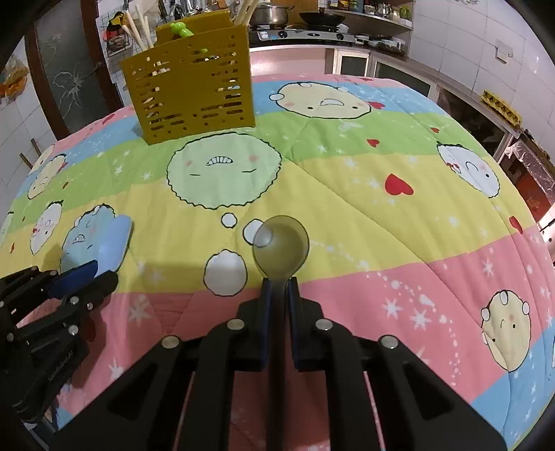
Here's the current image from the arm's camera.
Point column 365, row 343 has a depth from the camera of 3 inches.
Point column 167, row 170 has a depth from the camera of 8 inches.
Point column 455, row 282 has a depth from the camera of 4 inches.
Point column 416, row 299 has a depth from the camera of 4 inches.
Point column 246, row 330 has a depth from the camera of 3 inches.
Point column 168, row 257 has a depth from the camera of 6 inches.
